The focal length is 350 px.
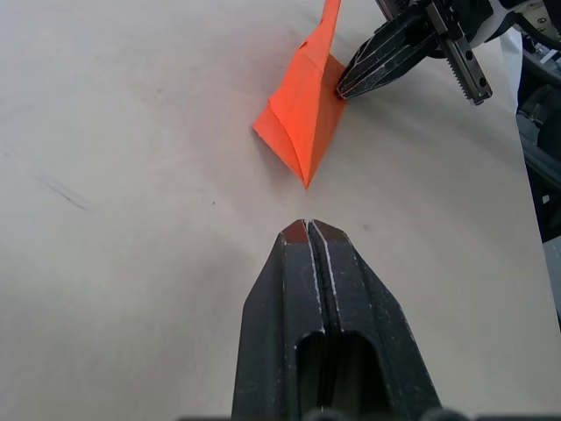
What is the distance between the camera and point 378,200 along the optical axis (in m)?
0.178

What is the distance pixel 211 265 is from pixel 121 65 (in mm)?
123

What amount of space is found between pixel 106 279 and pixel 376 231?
11.6 centimetres

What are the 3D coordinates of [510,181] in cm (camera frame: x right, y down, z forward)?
(16.0, -2.0, 23.7)

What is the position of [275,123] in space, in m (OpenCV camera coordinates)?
(-0.003, -0.043, 0.173)

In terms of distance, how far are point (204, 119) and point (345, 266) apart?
0.128m

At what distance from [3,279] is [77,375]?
0.127 feet

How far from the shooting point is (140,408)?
0.096 meters

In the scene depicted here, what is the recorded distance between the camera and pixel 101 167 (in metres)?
0.138

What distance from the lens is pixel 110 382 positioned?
9.7 cm

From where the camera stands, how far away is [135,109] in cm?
16.3

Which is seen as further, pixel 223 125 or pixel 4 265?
pixel 223 125

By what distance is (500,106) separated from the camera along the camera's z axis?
0.308 metres

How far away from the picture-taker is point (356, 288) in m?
0.066

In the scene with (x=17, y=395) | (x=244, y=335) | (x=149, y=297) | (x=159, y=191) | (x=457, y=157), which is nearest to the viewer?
(x=244, y=335)

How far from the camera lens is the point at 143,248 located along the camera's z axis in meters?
0.123

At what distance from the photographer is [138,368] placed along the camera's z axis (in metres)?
0.101

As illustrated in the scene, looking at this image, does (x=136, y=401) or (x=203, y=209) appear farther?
(x=203, y=209)

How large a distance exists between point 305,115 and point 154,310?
0.106 m

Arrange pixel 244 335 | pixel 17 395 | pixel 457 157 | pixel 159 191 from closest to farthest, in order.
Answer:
pixel 244 335 → pixel 17 395 → pixel 159 191 → pixel 457 157

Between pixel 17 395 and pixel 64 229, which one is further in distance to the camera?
pixel 64 229

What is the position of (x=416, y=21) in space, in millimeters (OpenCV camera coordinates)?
(80, -111, 200)

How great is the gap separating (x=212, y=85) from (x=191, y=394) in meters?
0.154
